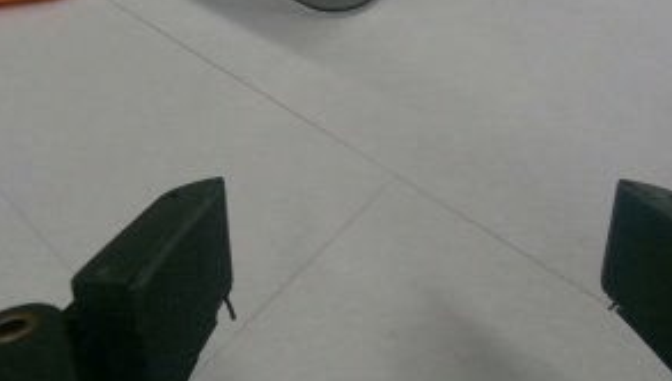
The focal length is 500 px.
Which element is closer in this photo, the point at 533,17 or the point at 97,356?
the point at 97,356

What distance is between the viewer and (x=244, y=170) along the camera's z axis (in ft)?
0.595

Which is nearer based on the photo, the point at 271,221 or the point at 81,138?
the point at 271,221

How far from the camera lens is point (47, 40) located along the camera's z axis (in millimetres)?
242

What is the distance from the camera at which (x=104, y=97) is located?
213mm

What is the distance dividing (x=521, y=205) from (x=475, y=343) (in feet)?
0.163

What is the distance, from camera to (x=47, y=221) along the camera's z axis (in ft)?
0.584

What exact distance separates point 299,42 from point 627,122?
0.138 metres

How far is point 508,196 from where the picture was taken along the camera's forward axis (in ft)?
0.534

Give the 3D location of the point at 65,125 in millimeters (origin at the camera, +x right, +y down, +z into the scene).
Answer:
(-108, -26, 206)

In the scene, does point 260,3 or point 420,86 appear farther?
point 260,3

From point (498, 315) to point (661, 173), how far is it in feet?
0.259

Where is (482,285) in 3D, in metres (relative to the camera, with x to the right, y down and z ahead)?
(0.044, 0.028, 0.145)

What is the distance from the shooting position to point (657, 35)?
20.0 cm

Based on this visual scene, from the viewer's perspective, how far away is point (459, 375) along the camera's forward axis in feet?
0.431

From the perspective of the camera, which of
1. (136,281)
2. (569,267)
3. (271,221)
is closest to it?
(136,281)

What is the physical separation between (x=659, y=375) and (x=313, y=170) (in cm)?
12.0

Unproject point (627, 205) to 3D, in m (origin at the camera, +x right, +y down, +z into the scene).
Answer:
(0.052, 0.003, 0.085)

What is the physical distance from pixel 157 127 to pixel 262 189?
0.056 m

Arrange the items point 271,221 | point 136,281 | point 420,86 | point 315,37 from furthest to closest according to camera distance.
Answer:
point 315,37 > point 420,86 > point 271,221 > point 136,281

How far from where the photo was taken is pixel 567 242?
15.0 centimetres

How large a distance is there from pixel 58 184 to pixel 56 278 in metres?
0.040

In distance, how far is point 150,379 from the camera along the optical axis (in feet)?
0.223
